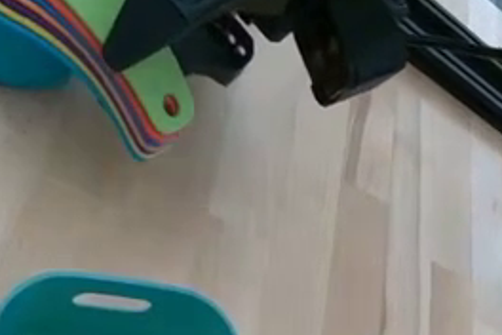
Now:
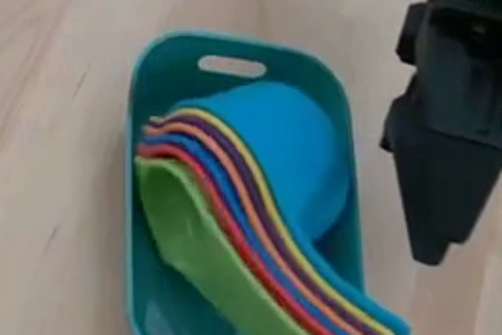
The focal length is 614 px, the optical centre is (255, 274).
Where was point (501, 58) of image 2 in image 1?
moved
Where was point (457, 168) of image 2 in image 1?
moved
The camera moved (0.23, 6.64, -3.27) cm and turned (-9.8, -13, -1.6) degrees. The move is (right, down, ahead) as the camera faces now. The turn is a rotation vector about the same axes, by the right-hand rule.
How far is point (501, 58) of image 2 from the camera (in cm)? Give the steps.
Match in image 1: it moved, so can't triangulate
Estimated depth ≈ 21.4 cm
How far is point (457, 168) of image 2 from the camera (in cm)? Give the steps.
Match in image 1: it moved, so can't triangulate
Estimated depth ≈ 21.4 cm
